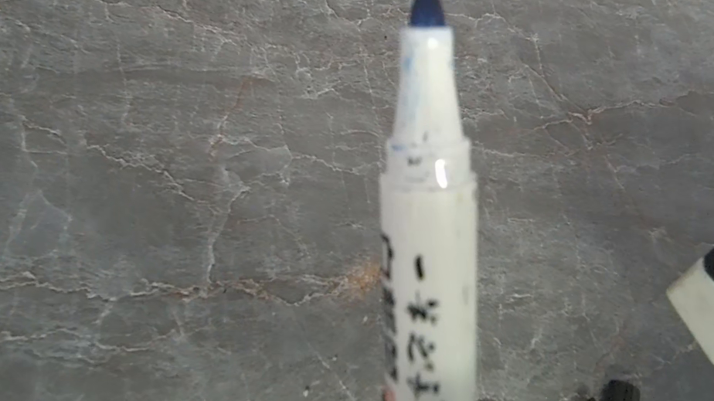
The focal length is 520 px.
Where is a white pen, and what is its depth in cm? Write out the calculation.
Position in the image: (430, 210)
Edges: (383, 300), (476, 300)
Size in the image = 476 − 383 = 93 px
Actual size ≈ 1.2 cm
Distance from the camera = focal length × actual size / size in the image = 520 × 1.2 / 93 = 6.7 cm
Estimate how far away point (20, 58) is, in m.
0.219
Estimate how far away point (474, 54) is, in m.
0.287
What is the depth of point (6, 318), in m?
0.183
